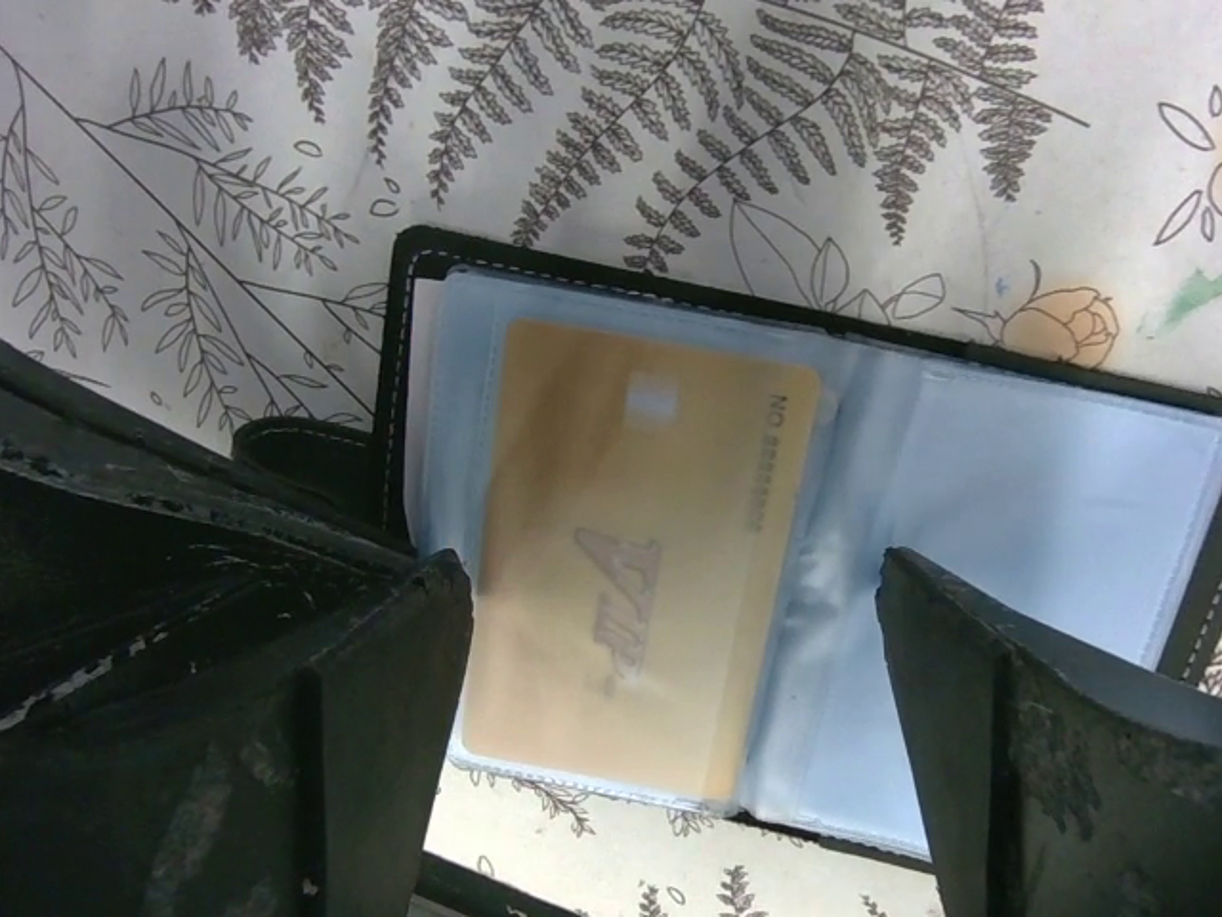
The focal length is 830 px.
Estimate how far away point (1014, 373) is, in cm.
14.3
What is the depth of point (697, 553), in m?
0.147
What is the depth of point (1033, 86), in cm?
13.3
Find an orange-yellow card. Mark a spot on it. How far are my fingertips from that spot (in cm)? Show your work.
Where the fingertips would meet: at (673, 569), depth: about 14.9 cm
Orange-yellow card: at (650, 428), depth: about 14.2 cm
Forward = object depth - fingertip depth = 14.2 - 14.9 = -0.7 cm
Right of the fingertips: about -0.4 cm
Down from the fingertips: about -2.5 cm
Total distance = sqrt(forward^2 + right^2 + down^2) = sqrt((-0.7)^2 + (-0.4)^2 + (-2.5)^2) = 2.6 cm
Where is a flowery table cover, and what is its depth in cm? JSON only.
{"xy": [1138, 190], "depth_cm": 13.5}
